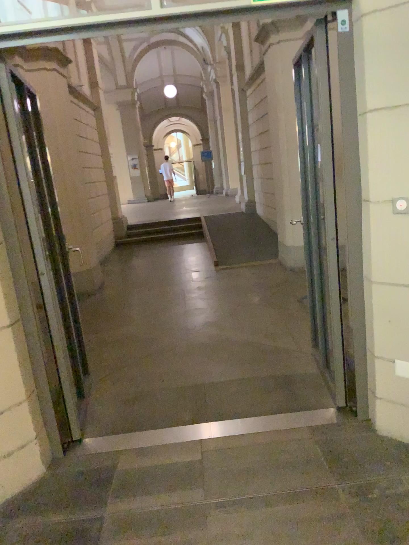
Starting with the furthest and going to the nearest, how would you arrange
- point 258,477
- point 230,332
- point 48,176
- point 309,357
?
point 230,332 > point 309,357 > point 48,176 > point 258,477

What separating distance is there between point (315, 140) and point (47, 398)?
2046 millimetres

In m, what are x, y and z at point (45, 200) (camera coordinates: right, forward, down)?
(-0.94, 2.66, -0.41)

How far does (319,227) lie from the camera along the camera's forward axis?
104 inches

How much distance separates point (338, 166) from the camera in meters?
2.28

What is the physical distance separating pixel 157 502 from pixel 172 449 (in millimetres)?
405

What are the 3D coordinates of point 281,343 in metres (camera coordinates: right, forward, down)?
(0.63, 3.76, 0.60)

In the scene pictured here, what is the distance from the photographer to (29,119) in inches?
99.6

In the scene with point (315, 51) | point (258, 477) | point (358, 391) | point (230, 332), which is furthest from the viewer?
point (230, 332)

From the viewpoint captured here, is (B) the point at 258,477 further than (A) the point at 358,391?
No

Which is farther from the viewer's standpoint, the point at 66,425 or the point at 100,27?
the point at 66,425

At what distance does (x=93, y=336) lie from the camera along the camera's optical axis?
172 inches

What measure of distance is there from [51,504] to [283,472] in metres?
1.11

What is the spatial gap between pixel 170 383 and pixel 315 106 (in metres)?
2.05

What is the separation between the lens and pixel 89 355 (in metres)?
3.88

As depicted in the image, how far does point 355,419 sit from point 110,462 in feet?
4.50

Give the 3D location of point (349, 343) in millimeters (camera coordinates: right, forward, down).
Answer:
(795, 2506, 397)

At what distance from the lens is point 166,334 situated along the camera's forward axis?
13.9ft

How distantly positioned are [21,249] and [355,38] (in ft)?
6.19

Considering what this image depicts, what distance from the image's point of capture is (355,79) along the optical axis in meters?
2.09

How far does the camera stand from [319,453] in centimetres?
230

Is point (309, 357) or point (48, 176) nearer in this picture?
point (48, 176)

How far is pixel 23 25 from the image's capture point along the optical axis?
6.74ft
